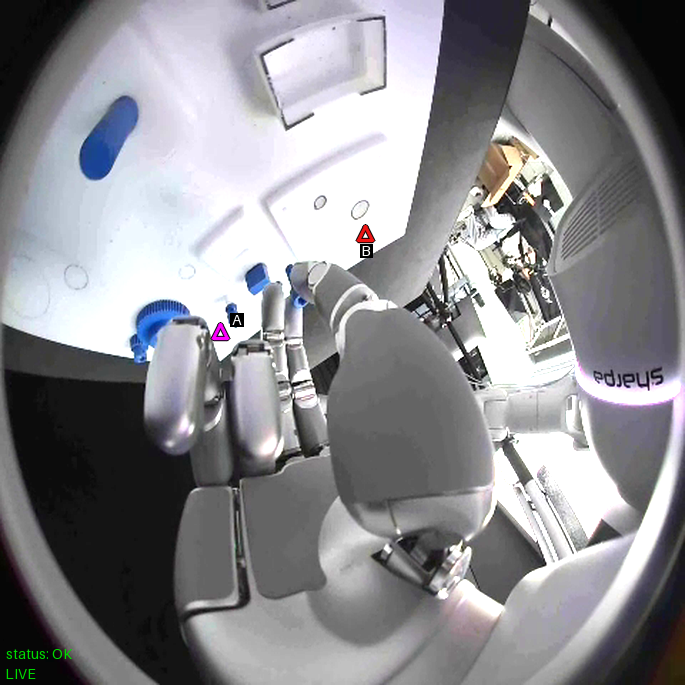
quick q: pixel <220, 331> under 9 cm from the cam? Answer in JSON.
{"answer": false}

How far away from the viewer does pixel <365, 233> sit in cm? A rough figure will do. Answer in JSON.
{"answer_cm": 22}

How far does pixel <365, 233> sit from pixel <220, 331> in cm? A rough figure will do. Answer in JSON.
{"answer_cm": 22}

